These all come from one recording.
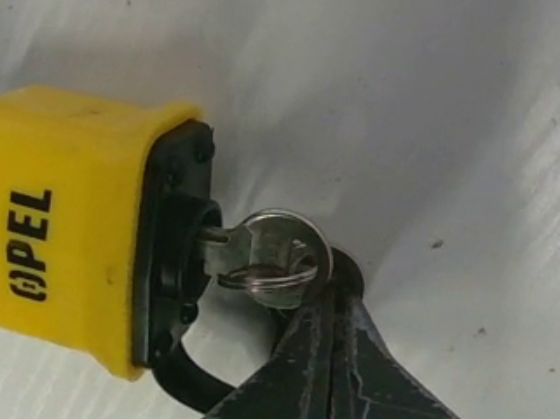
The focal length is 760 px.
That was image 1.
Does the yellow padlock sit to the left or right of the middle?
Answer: Left
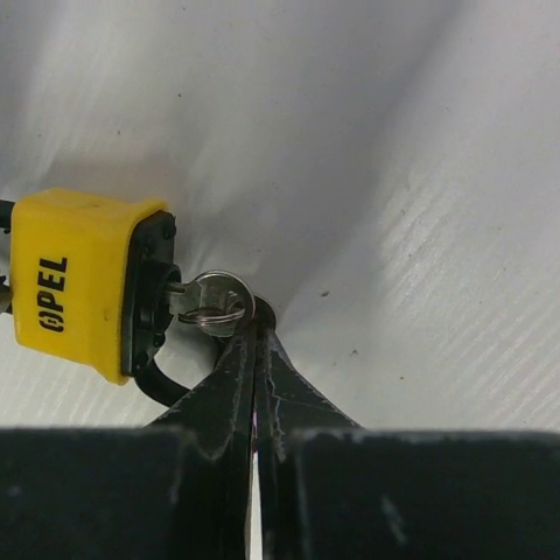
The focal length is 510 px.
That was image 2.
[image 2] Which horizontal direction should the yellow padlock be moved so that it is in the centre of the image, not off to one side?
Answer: Right
